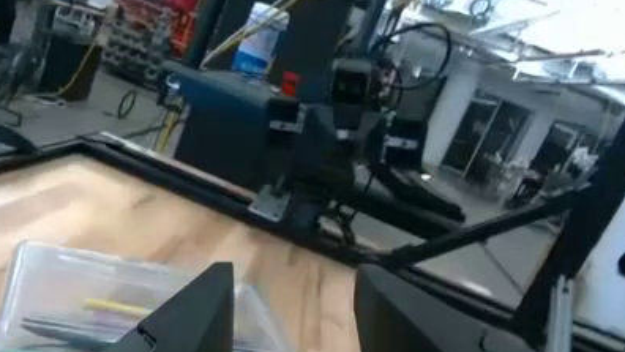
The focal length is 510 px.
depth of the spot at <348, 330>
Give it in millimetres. roughly 503 millimetres
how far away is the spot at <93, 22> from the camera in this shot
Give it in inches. roughly 121 inches
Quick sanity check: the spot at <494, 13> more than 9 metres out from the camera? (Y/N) N
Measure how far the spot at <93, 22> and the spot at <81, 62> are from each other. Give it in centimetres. roughly 26 centimetres
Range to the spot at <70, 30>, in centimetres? roughly 302 centimetres
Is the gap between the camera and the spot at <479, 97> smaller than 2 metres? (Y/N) N
